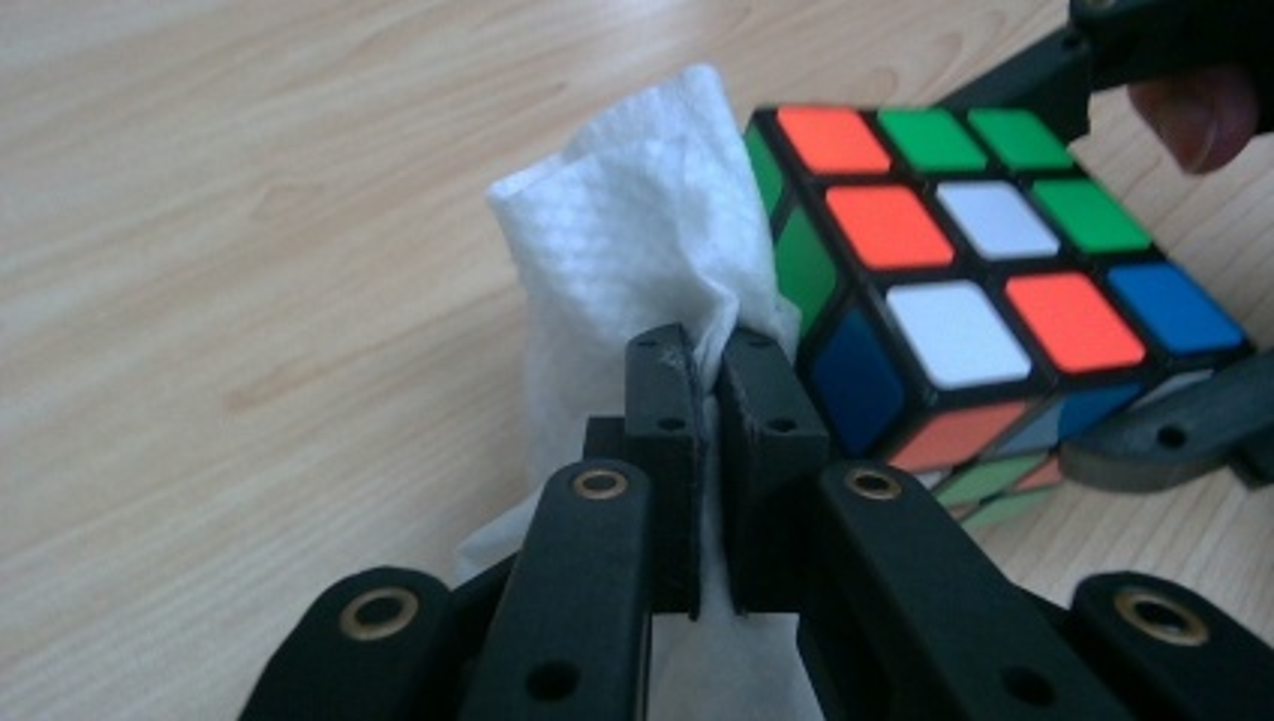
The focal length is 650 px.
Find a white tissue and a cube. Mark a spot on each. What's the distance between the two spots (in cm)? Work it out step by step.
White tissue: pixel (635, 226), depth ≈ 9.1 cm
Cube: pixel (1005, 316), depth ≈ 8.1 cm
Difference across the image ≈ 4.8 cm
Depth difference = 9.1 - 8.1 = 1.0 cm
Straight-line distance = √(difference across the image² + depth difference²) = √(4.8² + 1.0²) = 4.9 cm
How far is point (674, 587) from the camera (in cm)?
7.4
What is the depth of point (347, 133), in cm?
20.8
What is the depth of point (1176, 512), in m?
0.160
